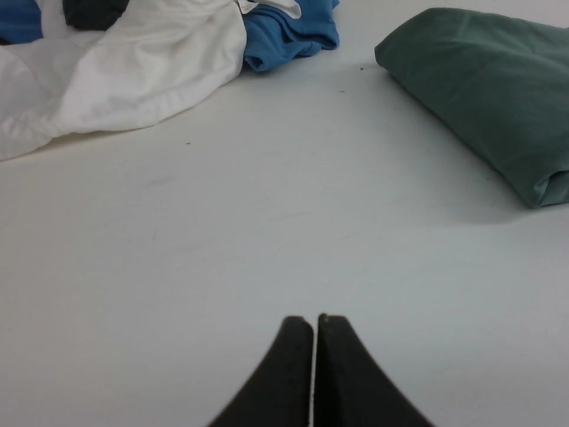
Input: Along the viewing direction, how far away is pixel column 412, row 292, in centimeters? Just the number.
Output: 29.1
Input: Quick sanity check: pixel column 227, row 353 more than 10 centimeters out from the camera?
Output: Yes
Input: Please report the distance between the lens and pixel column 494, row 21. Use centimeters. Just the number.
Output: 41.6
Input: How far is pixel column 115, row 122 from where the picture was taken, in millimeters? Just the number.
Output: 425
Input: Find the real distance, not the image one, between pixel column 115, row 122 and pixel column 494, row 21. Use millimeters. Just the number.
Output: 305
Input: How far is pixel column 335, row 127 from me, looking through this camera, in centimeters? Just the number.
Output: 42.4
